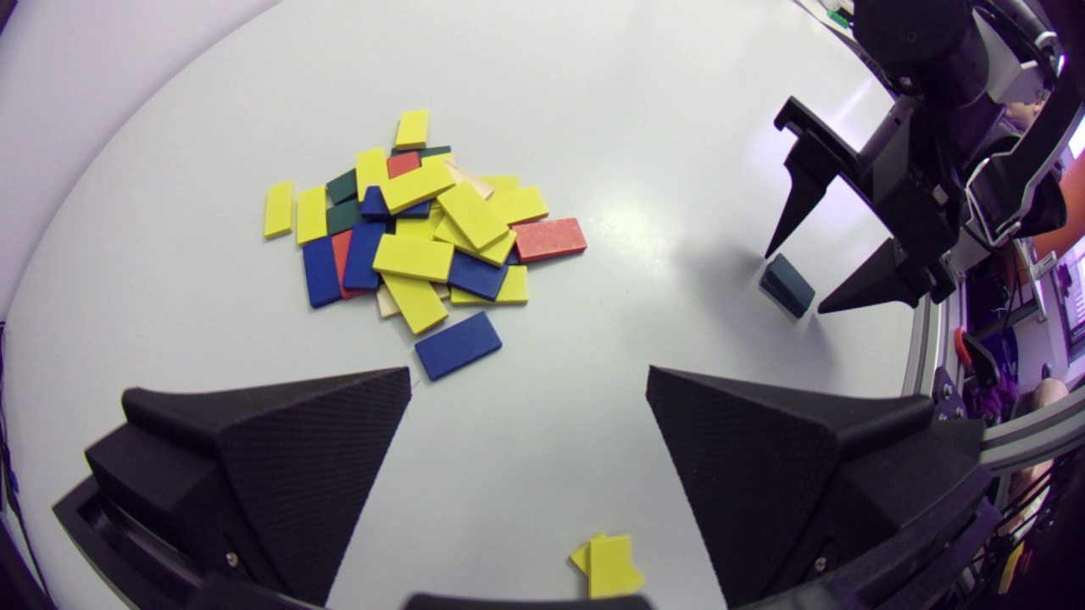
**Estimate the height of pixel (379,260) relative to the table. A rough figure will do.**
2 centimeters.

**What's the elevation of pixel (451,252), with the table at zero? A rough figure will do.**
2 centimeters.

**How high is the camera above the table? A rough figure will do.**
20 centimeters.

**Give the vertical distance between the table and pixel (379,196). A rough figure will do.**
2 centimeters.

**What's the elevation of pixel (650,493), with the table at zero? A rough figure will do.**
0 centimeters.

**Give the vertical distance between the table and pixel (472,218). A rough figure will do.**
2 centimeters.

